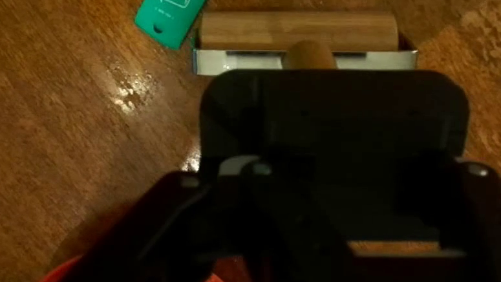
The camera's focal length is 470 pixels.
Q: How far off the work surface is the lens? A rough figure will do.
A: 32 centimetres
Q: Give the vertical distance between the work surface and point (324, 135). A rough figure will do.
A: 18 centimetres
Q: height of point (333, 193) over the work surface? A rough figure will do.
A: 18 centimetres
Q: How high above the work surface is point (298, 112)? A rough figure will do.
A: 18 centimetres
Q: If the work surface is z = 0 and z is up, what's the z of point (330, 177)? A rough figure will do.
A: 18 centimetres
